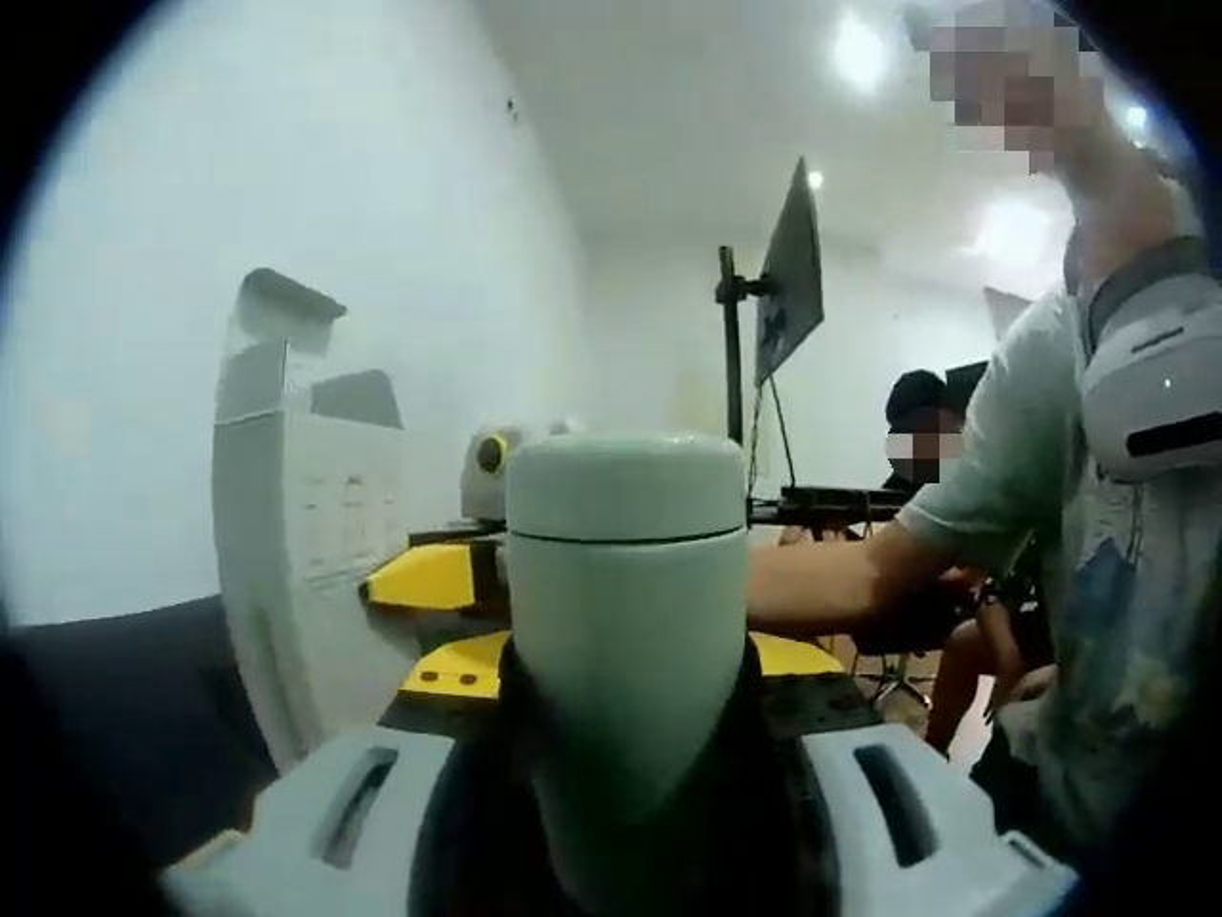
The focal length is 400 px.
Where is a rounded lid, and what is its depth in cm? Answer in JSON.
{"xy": [579, 486], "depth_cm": 7.3}
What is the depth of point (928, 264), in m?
2.02
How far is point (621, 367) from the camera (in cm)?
234.7
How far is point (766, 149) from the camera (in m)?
1.44
